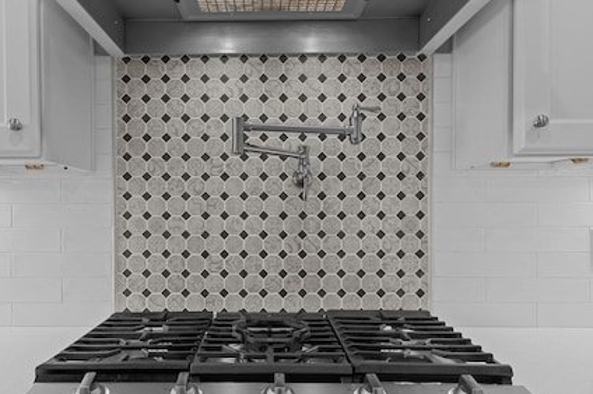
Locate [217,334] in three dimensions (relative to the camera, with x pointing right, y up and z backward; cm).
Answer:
(-19, -33, -148)

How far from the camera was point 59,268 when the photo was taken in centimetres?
180

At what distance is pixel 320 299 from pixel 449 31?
0.82 meters

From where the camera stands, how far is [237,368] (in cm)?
119

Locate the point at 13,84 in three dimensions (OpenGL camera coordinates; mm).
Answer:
(-646, 257, -1394)

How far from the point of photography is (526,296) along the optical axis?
186 cm

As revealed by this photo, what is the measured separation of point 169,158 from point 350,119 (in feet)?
1.79

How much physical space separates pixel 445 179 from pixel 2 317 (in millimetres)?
1373

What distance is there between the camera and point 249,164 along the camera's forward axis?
185cm

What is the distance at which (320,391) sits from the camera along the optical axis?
3.73 ft

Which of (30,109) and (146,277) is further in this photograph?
(146,277)

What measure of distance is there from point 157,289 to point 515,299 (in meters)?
1.06

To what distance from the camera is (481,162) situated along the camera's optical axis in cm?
164

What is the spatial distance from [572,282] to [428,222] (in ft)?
1.48

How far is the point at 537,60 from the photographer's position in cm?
144

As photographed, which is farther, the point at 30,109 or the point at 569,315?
the point at 569,315

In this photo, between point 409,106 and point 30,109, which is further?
point 409,106

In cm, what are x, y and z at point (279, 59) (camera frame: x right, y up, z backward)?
(-5, 41, -185)

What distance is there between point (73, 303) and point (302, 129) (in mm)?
852

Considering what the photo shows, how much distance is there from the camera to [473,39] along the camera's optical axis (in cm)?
167

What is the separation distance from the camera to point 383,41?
183cm
